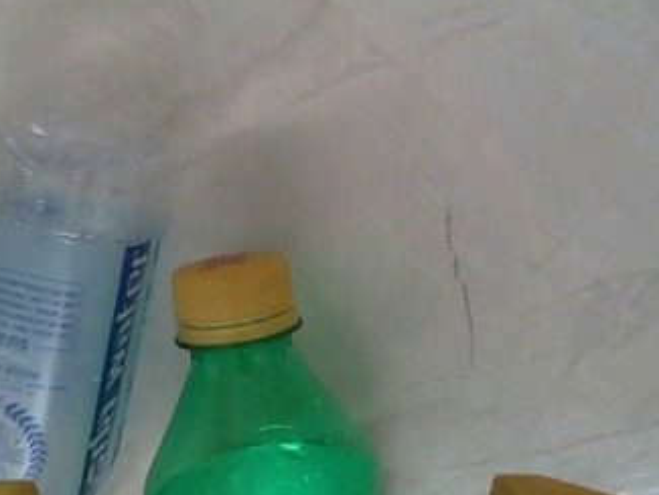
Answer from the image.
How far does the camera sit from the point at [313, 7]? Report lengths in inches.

9

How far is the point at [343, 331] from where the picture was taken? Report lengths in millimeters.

233

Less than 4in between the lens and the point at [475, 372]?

No

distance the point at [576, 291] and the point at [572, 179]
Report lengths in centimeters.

3

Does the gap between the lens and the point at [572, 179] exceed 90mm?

Yes

